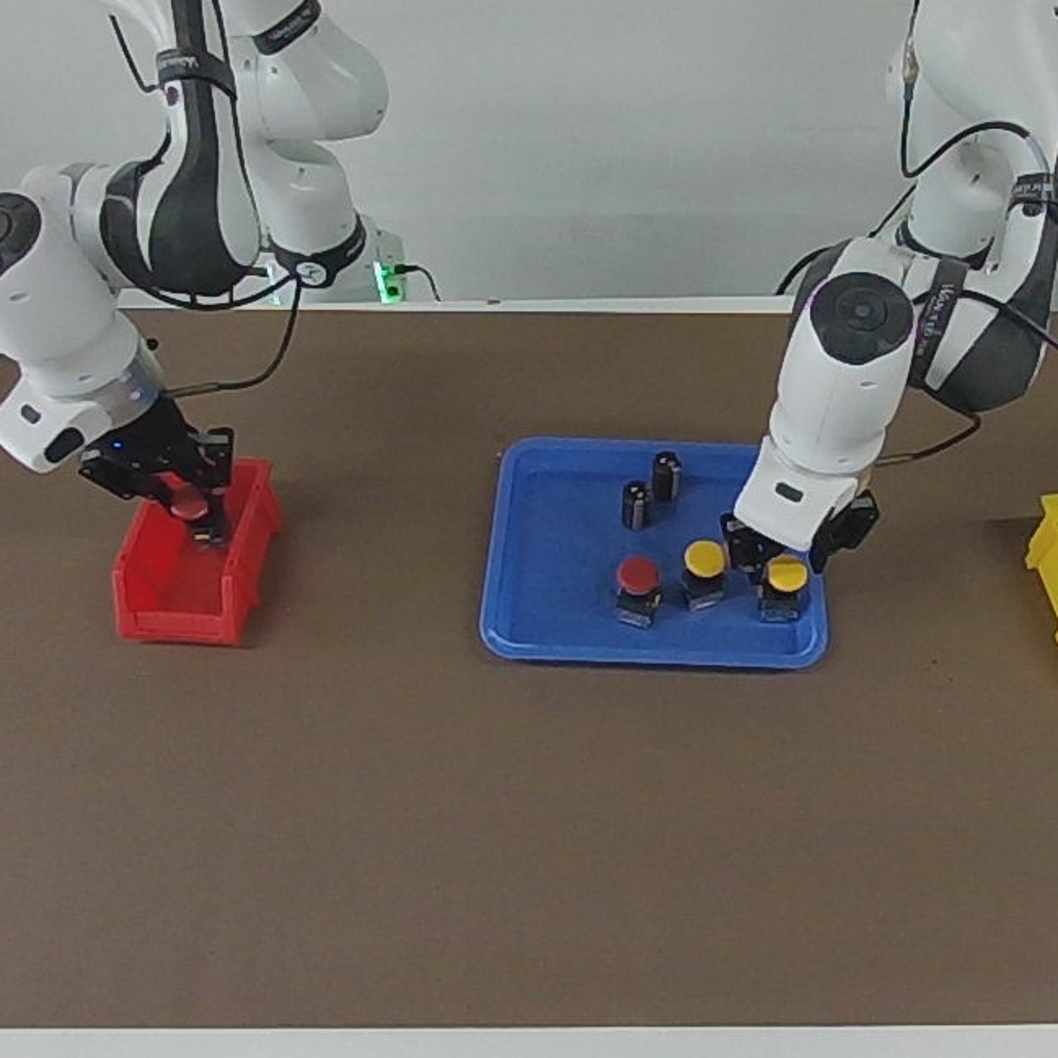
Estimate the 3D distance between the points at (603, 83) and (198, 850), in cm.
133.2
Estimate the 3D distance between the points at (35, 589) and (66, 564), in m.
0.036
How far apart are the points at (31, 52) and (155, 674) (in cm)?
119.7
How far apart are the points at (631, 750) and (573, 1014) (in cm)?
22.4
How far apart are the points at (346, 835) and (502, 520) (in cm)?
33.9
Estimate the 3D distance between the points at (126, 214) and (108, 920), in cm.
56.5
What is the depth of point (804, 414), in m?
0.709
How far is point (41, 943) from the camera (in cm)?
81.1
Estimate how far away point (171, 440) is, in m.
0.854
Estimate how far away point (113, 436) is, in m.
0.813
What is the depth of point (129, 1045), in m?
0.770
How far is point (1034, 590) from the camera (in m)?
1.014
